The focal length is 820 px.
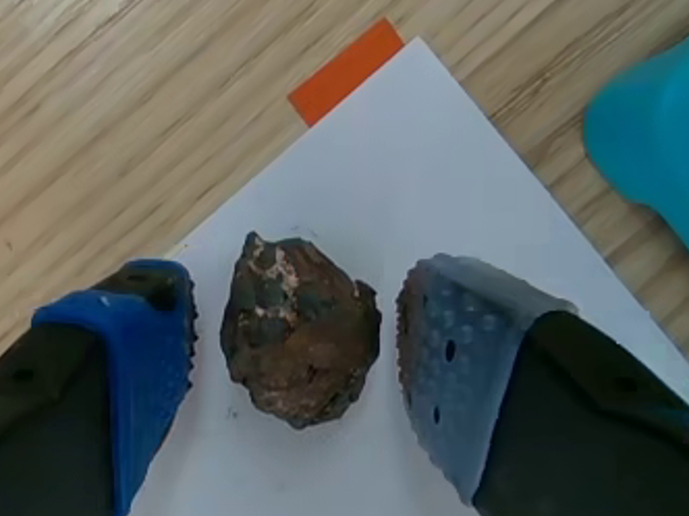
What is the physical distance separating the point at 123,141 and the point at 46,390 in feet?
0.142

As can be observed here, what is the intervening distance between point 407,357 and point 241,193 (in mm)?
36

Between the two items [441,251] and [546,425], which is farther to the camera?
[441,251]

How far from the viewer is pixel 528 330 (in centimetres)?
10.7

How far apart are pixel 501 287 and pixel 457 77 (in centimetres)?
3.3

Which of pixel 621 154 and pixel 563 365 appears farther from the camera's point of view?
pixel 621 154

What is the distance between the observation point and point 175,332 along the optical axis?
11.5 cm

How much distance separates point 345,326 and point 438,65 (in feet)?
0.151

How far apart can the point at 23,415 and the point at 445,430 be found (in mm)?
65

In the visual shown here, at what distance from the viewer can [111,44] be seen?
0.119 meters

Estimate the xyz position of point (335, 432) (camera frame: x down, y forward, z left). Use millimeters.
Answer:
(27, 124, 2)

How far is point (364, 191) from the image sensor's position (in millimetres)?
126

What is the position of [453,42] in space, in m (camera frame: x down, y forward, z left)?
(-0.033, 0.129, -0.016)

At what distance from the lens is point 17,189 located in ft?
0.382

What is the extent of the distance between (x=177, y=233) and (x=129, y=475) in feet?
0.119

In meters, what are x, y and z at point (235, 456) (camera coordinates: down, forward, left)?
(0.030, 0.121, 0.016)

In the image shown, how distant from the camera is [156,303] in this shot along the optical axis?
11.3 cm

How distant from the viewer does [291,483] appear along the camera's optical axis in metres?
0.123

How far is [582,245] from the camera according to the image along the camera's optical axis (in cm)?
13.2

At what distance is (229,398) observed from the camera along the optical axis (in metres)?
0.121
